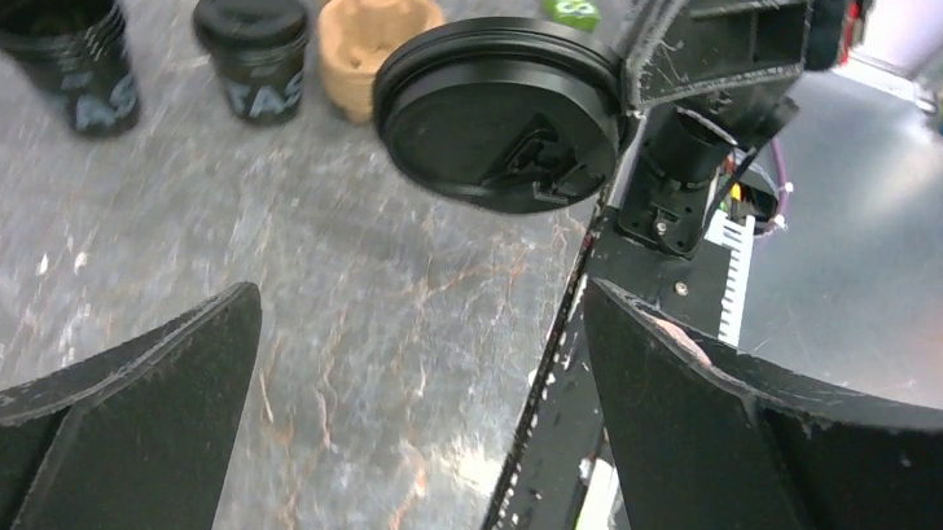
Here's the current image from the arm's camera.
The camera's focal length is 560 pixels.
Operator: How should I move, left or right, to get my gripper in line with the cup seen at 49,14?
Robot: Left.
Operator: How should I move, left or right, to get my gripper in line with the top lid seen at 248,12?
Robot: Left.
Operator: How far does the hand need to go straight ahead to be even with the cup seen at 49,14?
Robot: About 31.3 centimeters.
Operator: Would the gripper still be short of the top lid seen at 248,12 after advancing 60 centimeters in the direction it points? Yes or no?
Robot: No.
